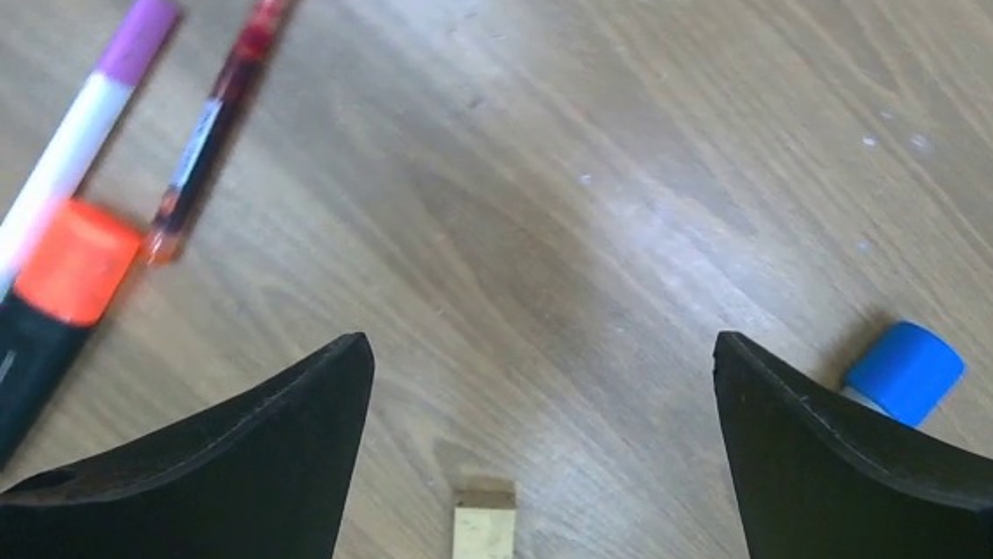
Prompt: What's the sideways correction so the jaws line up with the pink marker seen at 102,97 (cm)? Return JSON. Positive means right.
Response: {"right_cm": -14.2}

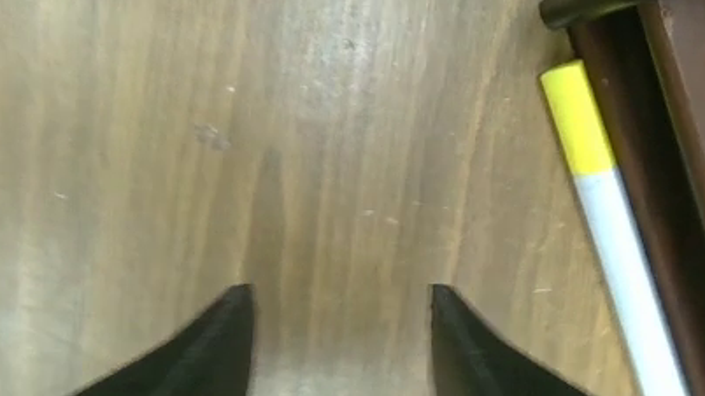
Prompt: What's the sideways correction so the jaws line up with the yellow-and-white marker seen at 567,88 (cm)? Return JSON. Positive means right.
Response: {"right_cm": 6.0}

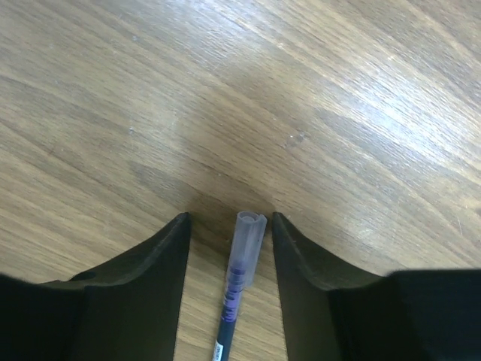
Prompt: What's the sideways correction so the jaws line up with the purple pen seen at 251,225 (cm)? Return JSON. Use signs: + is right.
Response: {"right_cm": 1.0}

